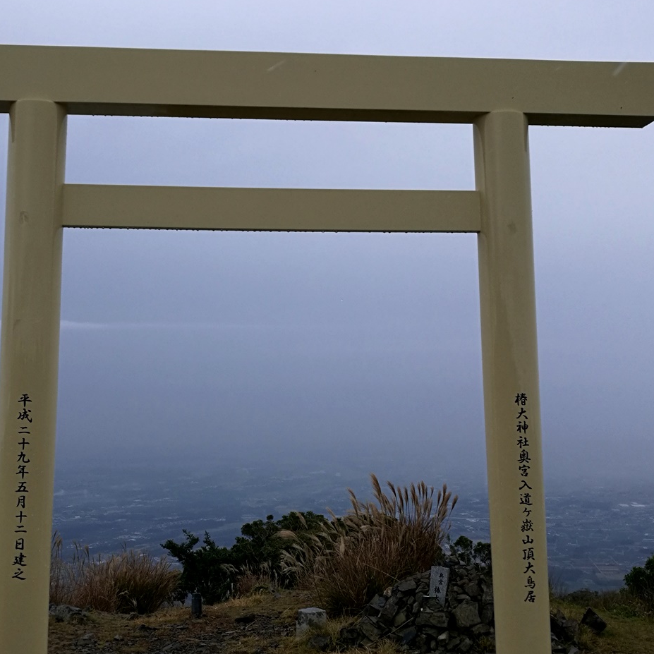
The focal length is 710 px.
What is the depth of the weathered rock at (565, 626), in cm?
554.7
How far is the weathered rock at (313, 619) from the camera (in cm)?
586.3
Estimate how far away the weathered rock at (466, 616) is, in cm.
542.6
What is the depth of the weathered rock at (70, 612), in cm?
647.3
